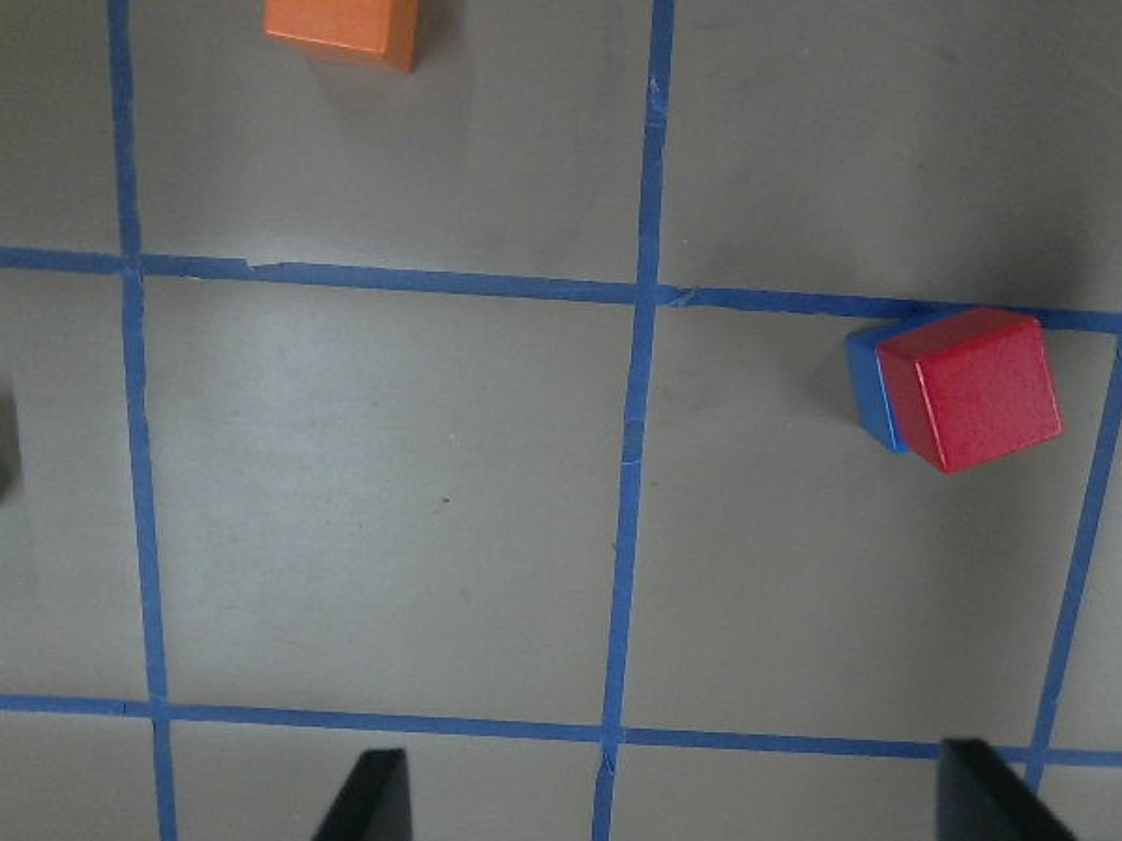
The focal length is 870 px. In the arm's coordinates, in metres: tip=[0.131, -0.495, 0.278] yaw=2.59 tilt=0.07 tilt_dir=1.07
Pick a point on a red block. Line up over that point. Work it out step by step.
Red block: pixel (967, 379)
Going straight down, the gripper lands at: (625, 461)
Error right in the picture ≈ 0.130 m
Error up in the picture ≈ 0.047 m
Picture right, in the arm's axes = (cos(yaw), sin(yaw)) = (cos(2.59), sin(2.59)) = (-0.852, 0.524)
Picture up, in the arm's axes = (-sin(yaw), cos(yaw)) = (-0.524, -0.852)
Move = error right × picture right + error up × picture up = 0.130 × (-0.852, 0.524) + 0.047 × (-0.524, -0.852) = (-0.135, 0.028) m
New position = tip + move = (0.131, -0.495) + (-0.135, 0.028) = (-0.004, -0.467) m
Distance to move = √((-0.135)² + 0.028²) = 0.138 m
Lined up before moving (within 0.02 m)? 0.138 ≥ 0.02, so no
